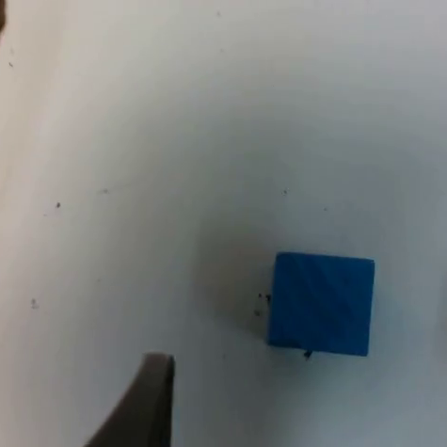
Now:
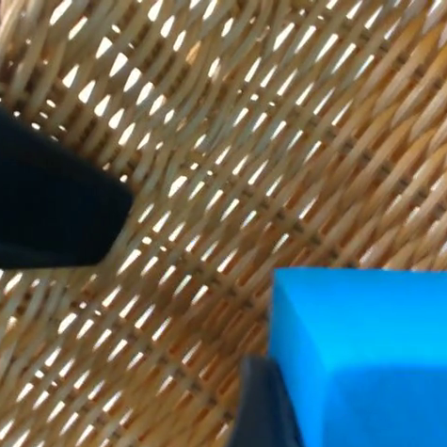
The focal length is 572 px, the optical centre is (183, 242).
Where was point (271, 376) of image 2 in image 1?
on the gripper
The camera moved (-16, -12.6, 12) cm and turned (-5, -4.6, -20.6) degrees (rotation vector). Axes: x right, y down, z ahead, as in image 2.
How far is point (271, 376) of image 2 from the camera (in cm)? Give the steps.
Same point in image 1: it moves with the camera, so can't triangulate
Depth by eye ≈ 10.5 cm
